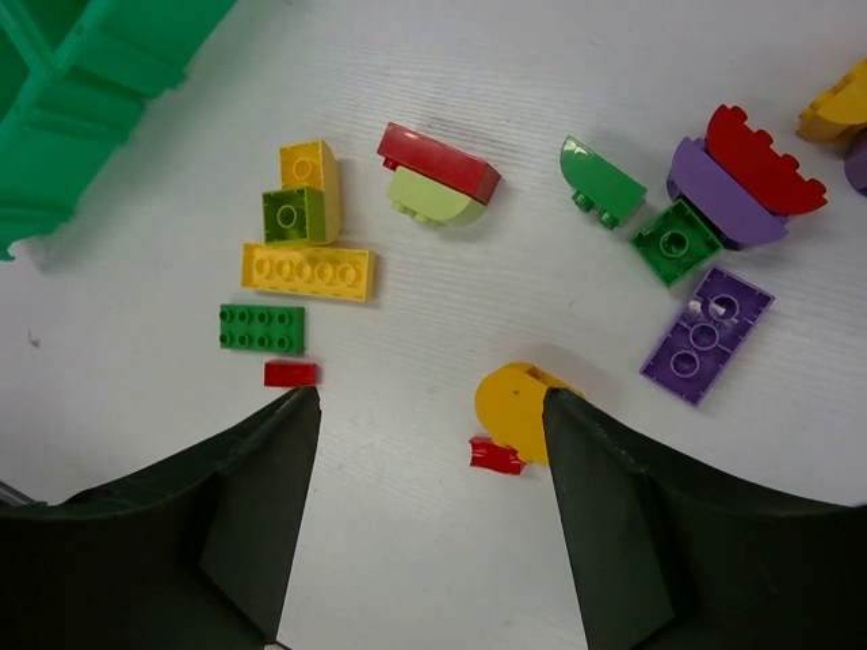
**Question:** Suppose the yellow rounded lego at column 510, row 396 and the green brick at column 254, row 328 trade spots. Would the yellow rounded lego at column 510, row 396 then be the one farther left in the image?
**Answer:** yes

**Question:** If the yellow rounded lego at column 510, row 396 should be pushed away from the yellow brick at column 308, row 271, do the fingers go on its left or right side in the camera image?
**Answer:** left

